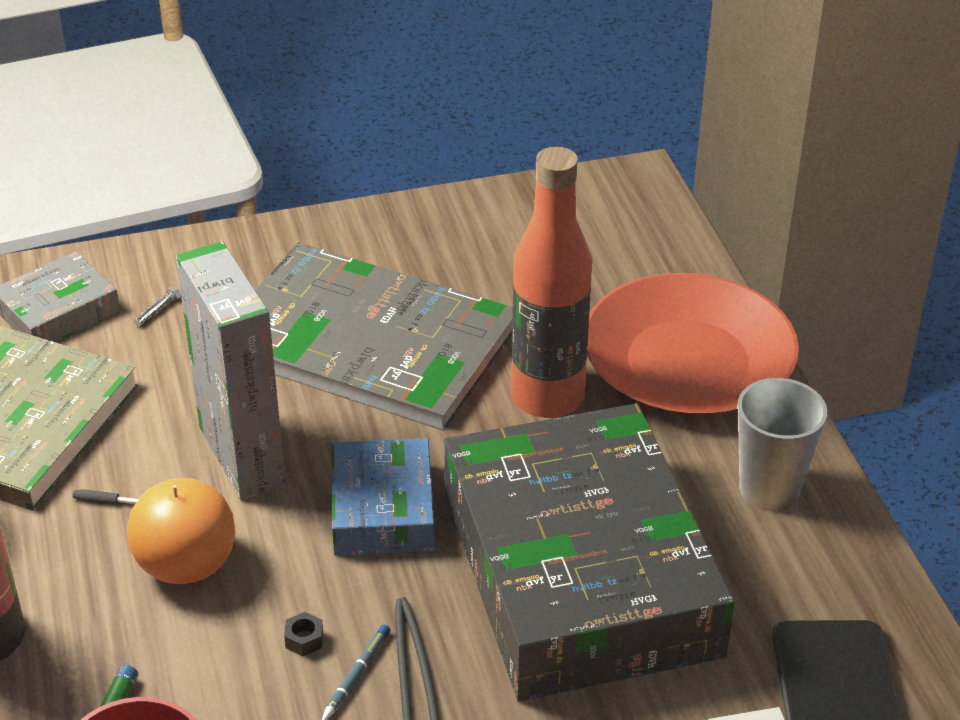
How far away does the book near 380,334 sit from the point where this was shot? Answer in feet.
4.9 feet.
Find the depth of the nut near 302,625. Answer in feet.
4.2 feet.
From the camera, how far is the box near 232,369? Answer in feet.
4.2 feet.
